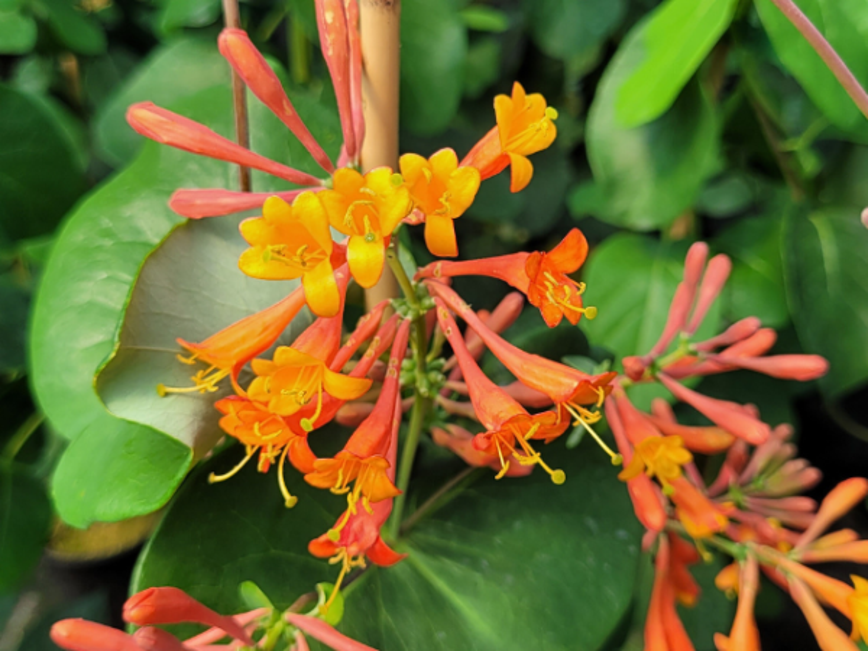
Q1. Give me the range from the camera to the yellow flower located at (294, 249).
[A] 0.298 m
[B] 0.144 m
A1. B

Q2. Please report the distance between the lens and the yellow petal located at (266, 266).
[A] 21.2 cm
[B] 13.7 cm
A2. B

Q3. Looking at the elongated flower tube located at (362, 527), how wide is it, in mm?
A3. 15 mm

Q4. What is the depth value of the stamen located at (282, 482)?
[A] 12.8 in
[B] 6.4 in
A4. B

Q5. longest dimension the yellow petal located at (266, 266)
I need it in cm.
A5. 1.0 cm

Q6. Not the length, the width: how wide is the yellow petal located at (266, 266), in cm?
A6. 0.5 cm

